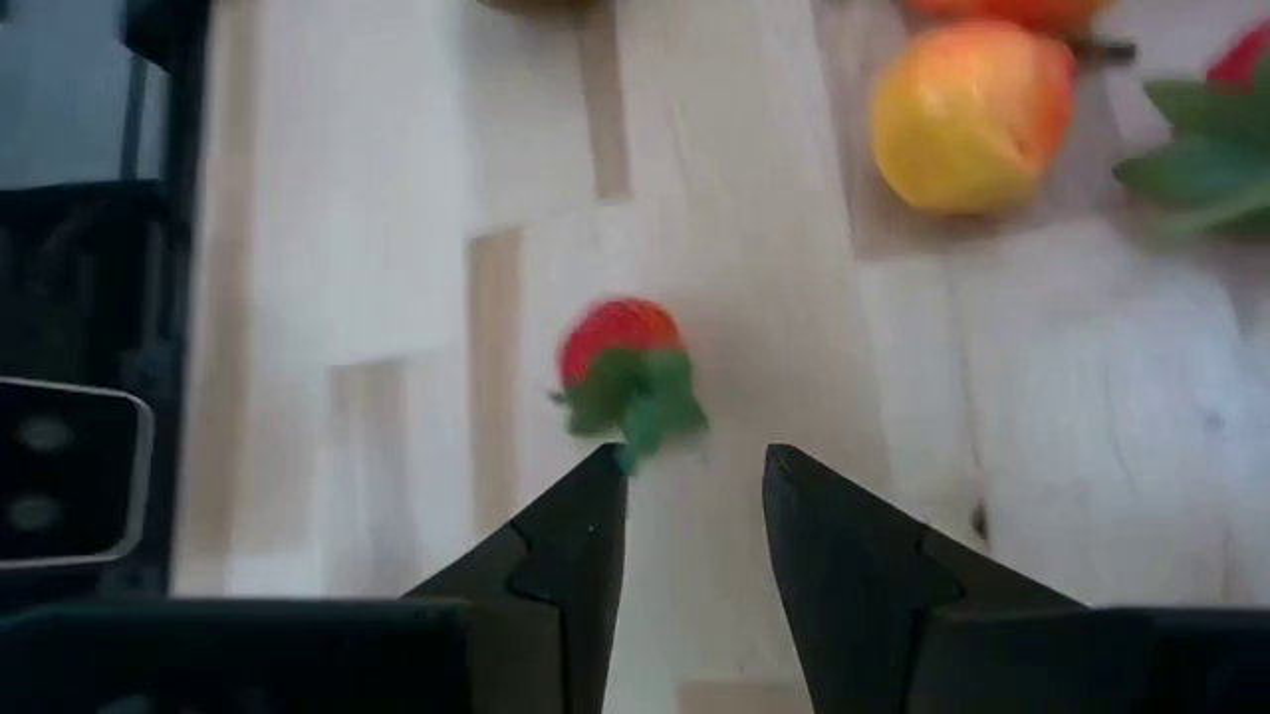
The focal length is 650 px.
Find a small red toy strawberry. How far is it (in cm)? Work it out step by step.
Position in the image: (624, 356)
Edges: (597, 306), (650, 454)
Apparent size = √((650 - 597)² + (454 - 306)²) = 157 px
Actual size ≈ 3.1 cm
Distance = focal length × actual size / apparent size = 650 × 3.1 / 157 = 12.8 cm
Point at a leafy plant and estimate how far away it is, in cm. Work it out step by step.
Position in the image: (1201, 175)
Edges: (1192, 82), (1192, 233)
Apparent size = 233 - 82 = 151 px
Actual size ≈ 2.5 cm
Distance = focal length × actual size / apparent size = 650 × 2.5 / 151 = 10.8 cm
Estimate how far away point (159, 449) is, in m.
0.176
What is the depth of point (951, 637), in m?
0.053
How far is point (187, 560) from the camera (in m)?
0.173
